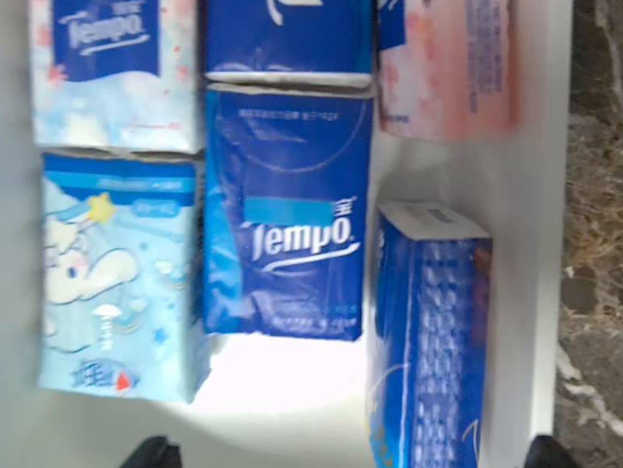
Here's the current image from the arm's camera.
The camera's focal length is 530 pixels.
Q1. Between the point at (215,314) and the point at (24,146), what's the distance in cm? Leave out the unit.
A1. 7.6

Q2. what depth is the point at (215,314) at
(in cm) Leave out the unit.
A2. 17.4

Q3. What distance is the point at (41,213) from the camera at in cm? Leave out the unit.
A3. 17.8

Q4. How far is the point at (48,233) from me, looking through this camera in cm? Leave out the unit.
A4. 17.3

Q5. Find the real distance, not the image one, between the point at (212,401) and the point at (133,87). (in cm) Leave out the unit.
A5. 11.3

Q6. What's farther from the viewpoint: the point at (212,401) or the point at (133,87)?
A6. point at (212,401)

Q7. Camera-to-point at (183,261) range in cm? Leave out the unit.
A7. 16.9

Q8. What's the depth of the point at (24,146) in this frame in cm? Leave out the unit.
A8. 16.7

